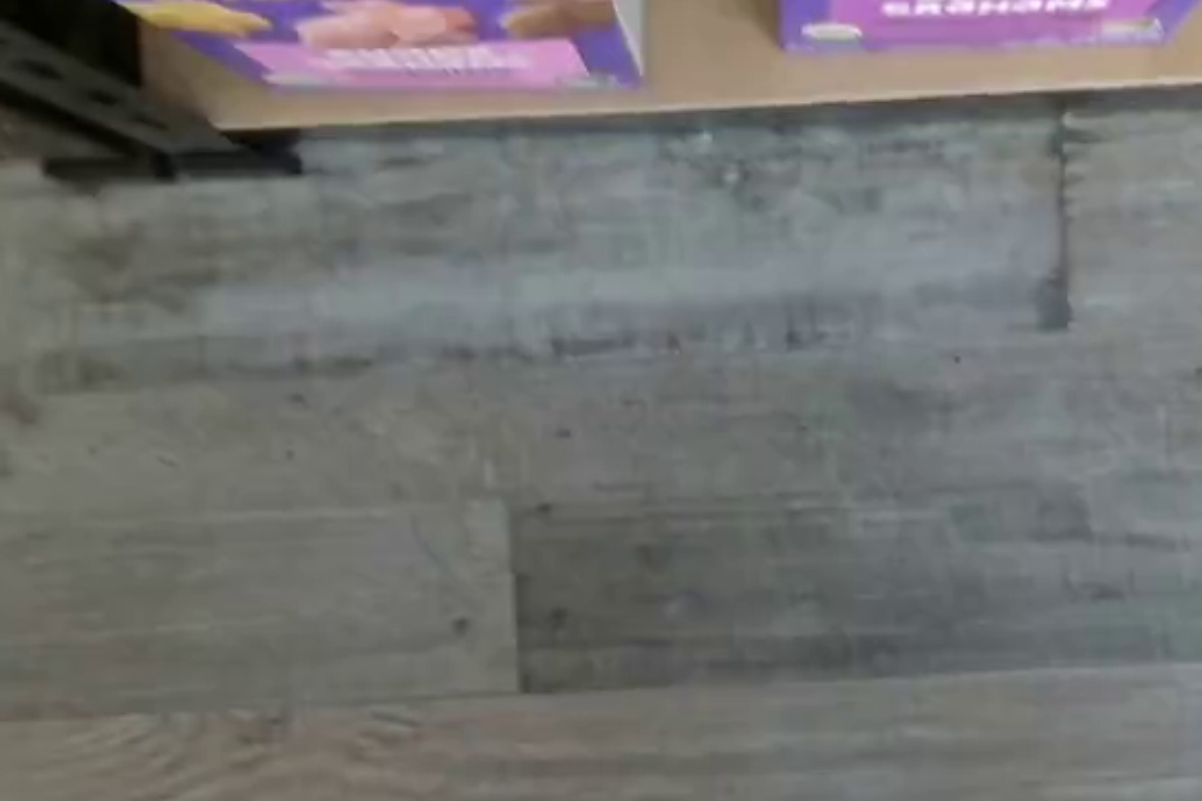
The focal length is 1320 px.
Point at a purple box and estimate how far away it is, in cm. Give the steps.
Pixel: (830, 12)
Edges: (781, 12), (1189, 12)
Size in the image = 1189 - 781 = 408 px
Actual size ~ 13.5 cm
Depth = focal length * actual size / size in the image = 1320 * 13.5 / 408 = 43.7 cm
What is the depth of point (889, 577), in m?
0.566
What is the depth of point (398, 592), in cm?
57.8
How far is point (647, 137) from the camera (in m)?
0.562
